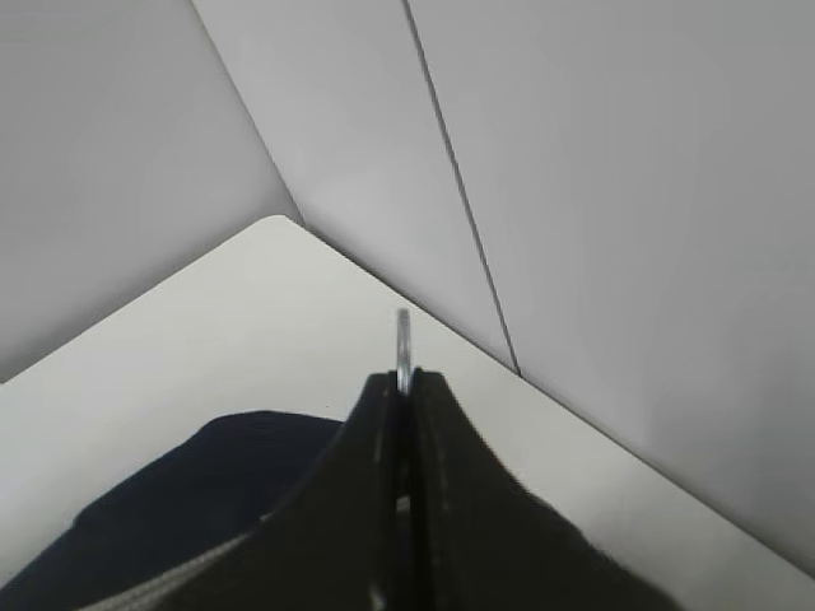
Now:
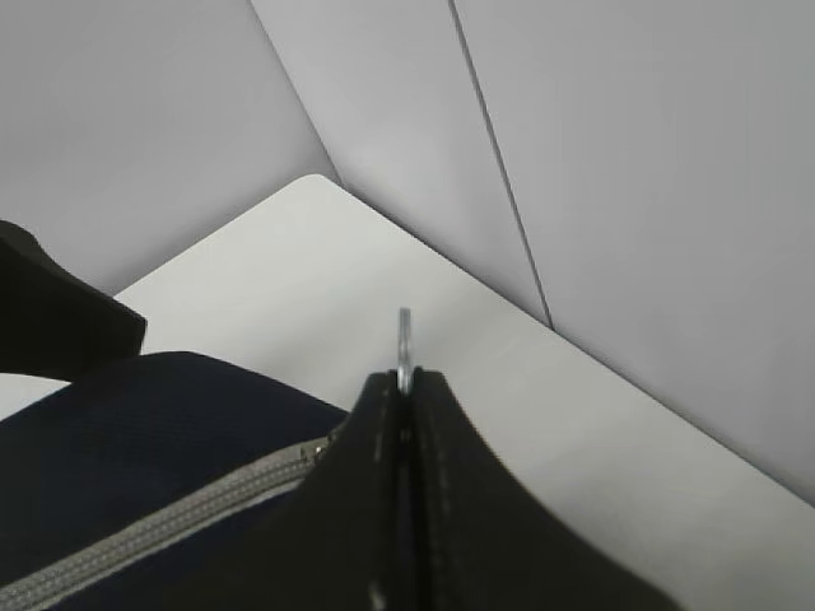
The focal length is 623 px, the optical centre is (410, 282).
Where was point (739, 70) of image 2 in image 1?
[702, 158]
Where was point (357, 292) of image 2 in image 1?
[324, 336]
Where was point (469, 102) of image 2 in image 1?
[441, 161]
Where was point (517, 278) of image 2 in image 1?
[483, 321]
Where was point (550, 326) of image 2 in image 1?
[517, 372]
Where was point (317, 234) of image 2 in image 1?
[281, 277]
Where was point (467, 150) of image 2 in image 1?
[438, 204]
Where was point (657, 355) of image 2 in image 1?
[623, 404]
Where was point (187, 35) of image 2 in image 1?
[149, 78]
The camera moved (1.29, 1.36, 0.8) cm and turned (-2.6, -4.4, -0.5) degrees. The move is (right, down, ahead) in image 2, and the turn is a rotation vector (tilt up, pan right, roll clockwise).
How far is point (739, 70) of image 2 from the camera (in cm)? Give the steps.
In image 1: (702, 158)
Lens distortion: small
With the camera's turn undone = (702, 158) rotated by (2.6, 4.4, 0.5) degrees = (767, 126)
Disparity in y = 126 - 70 = 56 px
Pixels from centre = 126 - 282 = -156 px
Depth = (focal length * move down - pixels from centre * move ahead) / disparity = (623 * 1.36 - (-156) * 0.8) / 56 = (847.28 - (-124.8)) / 56 = 972.08 / 56 = 17.4 cm
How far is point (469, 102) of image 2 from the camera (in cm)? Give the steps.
In image 1: (441, 161)
Lens distortion: small
With the camera's turn undone = (441, 161) rotated by (2.6, 4.4, 0.5) degrees = (491, 131)
Disparity in y = 131 - 102 = 29 px
Pixels from centre = 131 - 282 = -151 px
Depth = (focal length * move down - pixels from centre * move ahead) / disparity = (623 * 1.36 - (-151) * 0.8) / 29 = (847.28 - (-120.8)) / 29 = 968.08 / 29 = 33.4 cm
